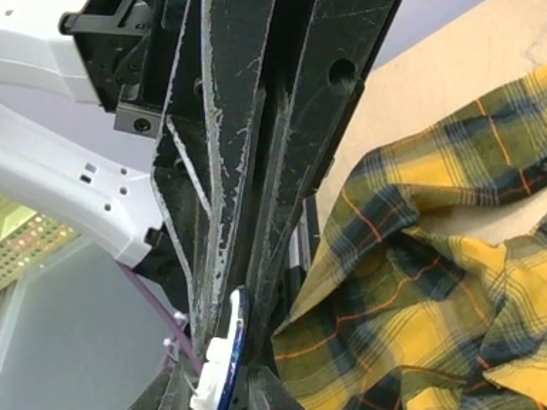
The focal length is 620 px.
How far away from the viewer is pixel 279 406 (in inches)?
4.08

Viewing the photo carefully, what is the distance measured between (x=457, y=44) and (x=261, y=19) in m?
0.514

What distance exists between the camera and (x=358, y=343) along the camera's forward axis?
477mm

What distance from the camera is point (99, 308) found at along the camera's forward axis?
0.768 meters

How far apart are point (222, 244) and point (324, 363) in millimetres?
363

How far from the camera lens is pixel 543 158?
0.472m

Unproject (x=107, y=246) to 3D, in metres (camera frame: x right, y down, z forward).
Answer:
(-0.131, 0.033, 0.475)

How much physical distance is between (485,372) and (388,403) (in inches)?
3.51

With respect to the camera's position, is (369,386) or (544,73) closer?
(369,386)

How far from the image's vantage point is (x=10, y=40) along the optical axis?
1.032 feet

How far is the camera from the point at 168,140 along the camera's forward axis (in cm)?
20.5

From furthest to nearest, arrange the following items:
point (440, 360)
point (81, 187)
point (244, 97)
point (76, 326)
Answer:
point (76, 326) > point (81, 187) > point (440, 360) > point (244, 97)

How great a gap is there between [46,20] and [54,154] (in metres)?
0.165

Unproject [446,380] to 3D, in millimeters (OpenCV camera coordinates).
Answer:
(101, 104, 371)

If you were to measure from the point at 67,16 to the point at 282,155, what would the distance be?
7.62 inches

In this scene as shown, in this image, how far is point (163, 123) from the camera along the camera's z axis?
0.203 metres

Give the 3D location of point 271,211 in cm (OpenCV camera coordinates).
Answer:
(-0.1, 0.2, 16.3)

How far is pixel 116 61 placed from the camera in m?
0.302

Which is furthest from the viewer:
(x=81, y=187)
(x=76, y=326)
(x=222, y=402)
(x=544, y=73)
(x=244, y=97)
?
(x=76, y=326)

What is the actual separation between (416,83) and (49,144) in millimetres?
368

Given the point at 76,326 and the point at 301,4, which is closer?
the point at 301,4

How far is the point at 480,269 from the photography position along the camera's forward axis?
40.8 centimetres
